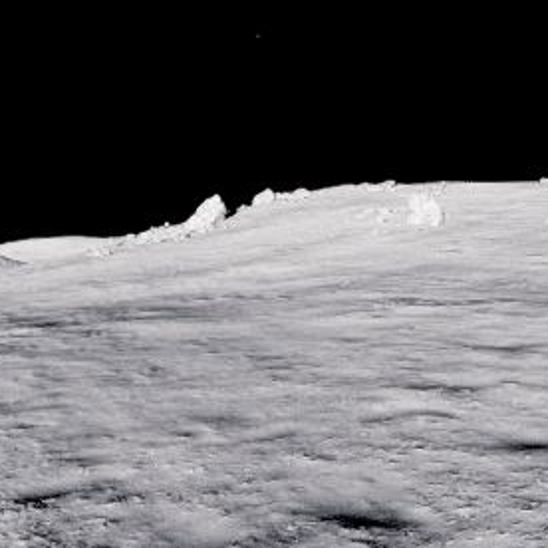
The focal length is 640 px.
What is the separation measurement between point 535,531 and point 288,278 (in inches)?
1041

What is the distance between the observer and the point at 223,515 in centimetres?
673

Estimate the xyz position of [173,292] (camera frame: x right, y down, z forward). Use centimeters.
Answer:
(-438, 63, 3141)

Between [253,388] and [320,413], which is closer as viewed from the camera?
[320,413]

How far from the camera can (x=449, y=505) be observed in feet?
20.8

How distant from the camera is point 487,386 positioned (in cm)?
1043

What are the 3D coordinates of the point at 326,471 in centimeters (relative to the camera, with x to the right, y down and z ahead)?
(65, 211, 756)

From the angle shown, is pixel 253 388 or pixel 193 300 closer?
pixel 253 388

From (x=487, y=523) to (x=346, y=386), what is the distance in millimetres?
5378

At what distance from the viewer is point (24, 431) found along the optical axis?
407 inches

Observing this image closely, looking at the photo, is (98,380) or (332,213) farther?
(332,213)

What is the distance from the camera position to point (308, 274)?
32.5 m

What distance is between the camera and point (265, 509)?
266 inches

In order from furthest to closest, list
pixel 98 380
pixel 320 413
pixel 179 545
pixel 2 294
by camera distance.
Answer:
1. pixel 2 294
2. pixel 98 380
3. pixel 320 413
4. pixel 179 545

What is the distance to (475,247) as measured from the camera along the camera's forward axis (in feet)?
111

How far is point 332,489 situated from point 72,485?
9.50 ft

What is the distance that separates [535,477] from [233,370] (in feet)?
24.0

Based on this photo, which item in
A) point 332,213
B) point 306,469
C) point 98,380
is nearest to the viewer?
point 306,469

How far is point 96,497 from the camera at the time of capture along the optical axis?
24.7ft

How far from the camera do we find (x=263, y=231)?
5130 centimetres

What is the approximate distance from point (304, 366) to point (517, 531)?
7451 mm

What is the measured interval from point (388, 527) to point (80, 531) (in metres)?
2.81

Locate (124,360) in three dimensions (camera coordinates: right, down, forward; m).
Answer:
(-3.09, 1.72, 15.22)
